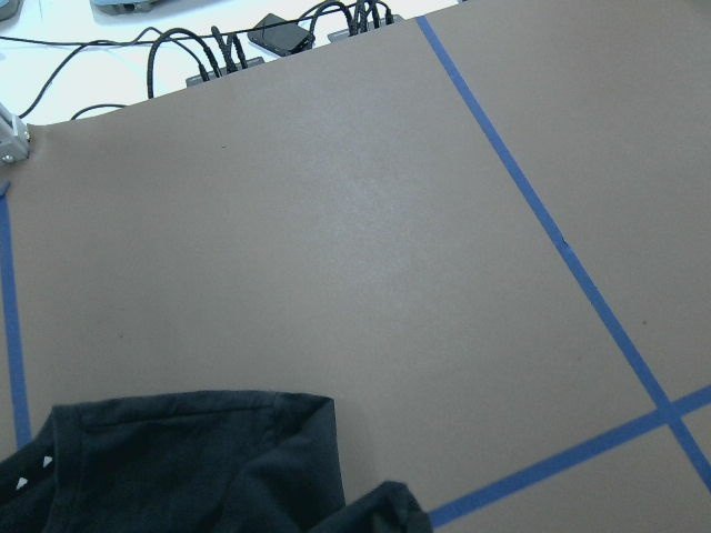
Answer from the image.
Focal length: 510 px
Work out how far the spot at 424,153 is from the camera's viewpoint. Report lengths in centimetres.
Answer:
42.8 cm
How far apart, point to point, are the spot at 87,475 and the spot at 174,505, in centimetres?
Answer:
6.1 cm
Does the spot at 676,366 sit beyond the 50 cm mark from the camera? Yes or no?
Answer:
no
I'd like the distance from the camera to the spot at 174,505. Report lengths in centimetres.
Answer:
31.2 cm
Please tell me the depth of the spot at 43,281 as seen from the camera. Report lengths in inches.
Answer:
15.3 in
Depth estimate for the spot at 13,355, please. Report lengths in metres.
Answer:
0.363 m
